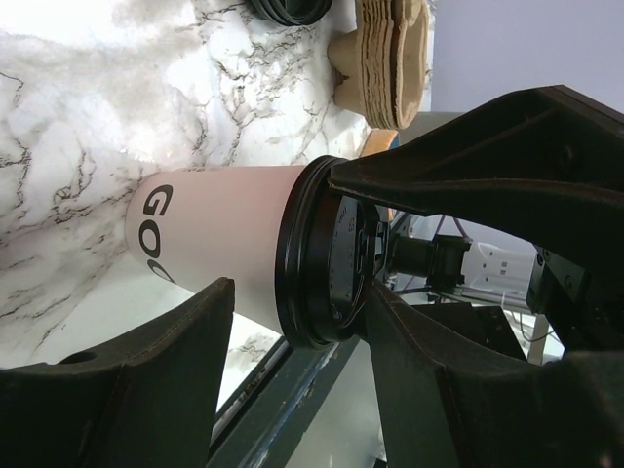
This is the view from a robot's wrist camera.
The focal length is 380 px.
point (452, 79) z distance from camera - 742 mm
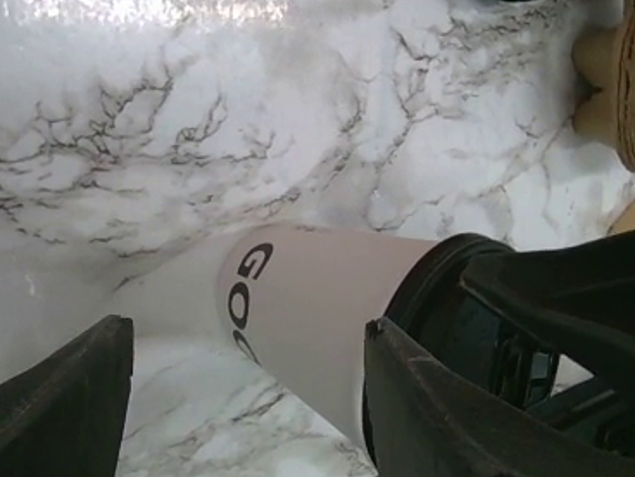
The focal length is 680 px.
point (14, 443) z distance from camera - 79 mm
